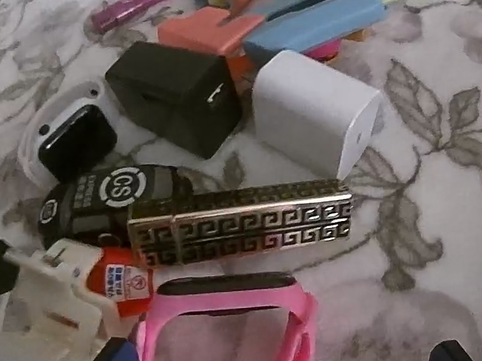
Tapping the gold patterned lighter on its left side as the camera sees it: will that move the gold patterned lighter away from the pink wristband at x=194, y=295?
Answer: yes
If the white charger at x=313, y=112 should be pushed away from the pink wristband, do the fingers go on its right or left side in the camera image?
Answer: left
